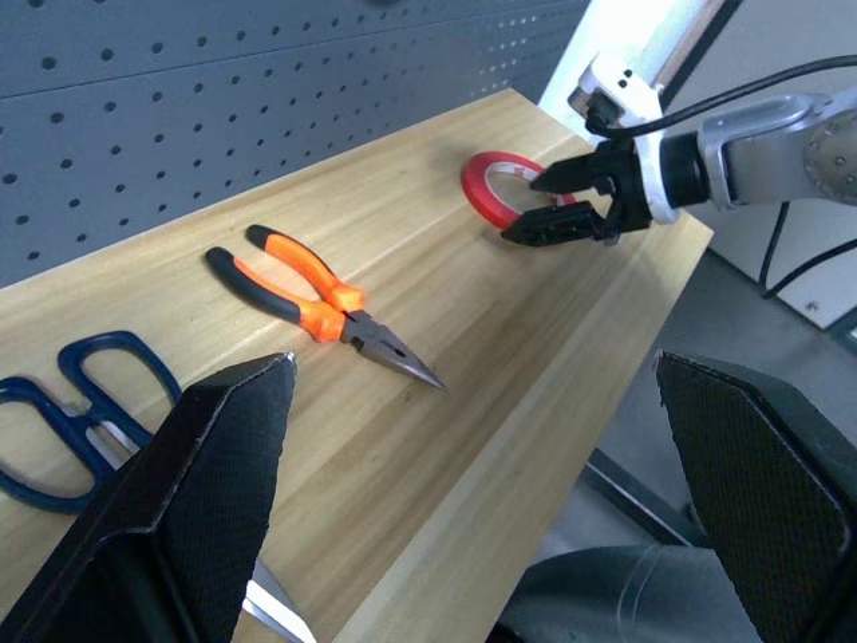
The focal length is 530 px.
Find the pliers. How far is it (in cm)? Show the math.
Pixel: (335, 318)
Edge pixels: (315, 338), (345, 282)
Size in pixels = √((345 − 315)² + (338 − 282)²) = 64 px
Real size ≈ 4.1 cm
Depth = focal length × real size / size in pixels = 530 × 4.1 / 64 = 34.0 cm
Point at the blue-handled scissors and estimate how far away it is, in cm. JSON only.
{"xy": [90, 449], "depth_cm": 23.0}
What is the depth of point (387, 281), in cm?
36.2
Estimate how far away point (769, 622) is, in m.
0.070
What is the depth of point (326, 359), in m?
0.307
